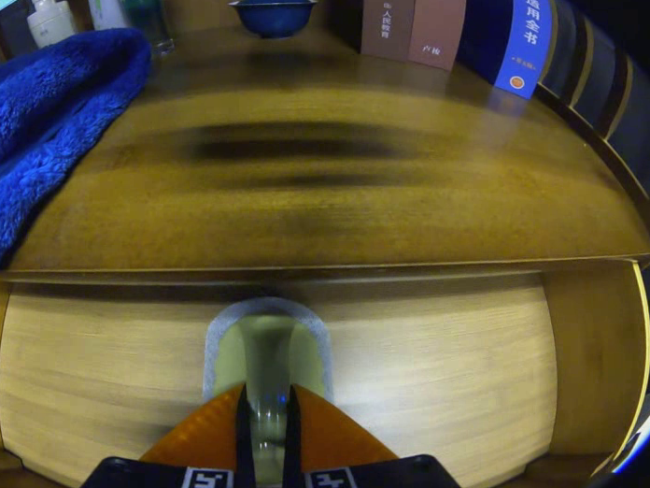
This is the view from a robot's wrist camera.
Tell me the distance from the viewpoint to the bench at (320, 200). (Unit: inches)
It's 3.7in away.

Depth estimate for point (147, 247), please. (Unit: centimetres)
I'd estimate 7.8cm.

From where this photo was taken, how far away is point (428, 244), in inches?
I'd estimate 3.4in.

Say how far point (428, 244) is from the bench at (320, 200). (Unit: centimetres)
Just about 3.5cm.

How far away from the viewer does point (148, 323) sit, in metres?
Estimated at 0.175m.

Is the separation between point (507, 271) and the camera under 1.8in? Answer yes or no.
no

